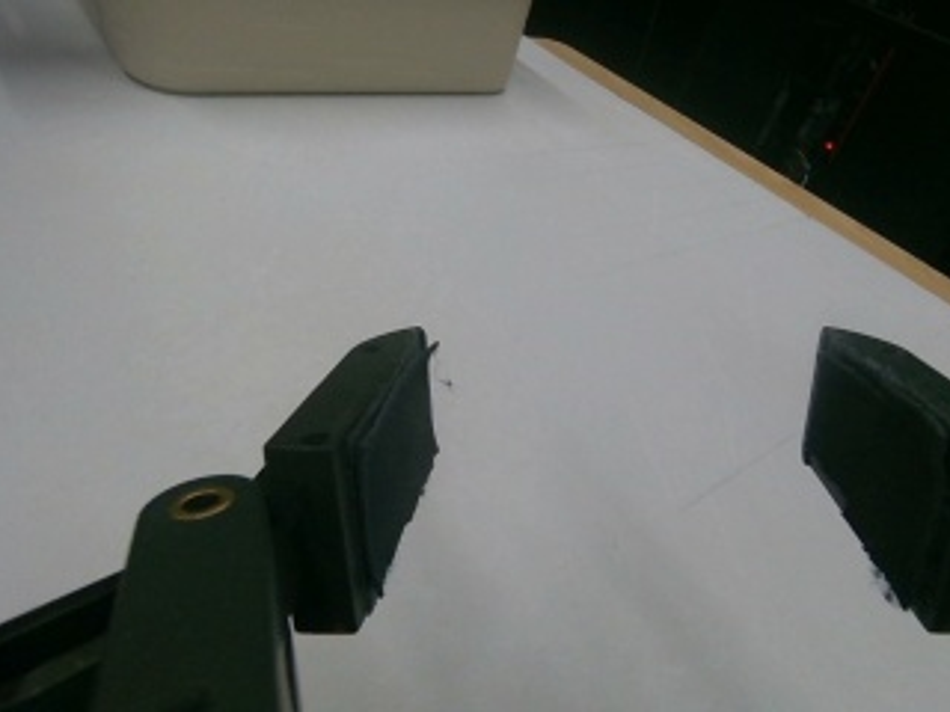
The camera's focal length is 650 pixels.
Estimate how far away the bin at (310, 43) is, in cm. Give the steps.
Actual size ≈ 24.2 cm
Edge pixels: (108, 47), (518, 47)
Size in pixels = 518 - 108 = 410 px
Depth = focal length * actual size / size in pixels = 650 * 24.2 / 410 = 38.4 cm
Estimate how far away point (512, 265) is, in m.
0.305
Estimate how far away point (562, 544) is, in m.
0.195
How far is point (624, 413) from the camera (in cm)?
24.7
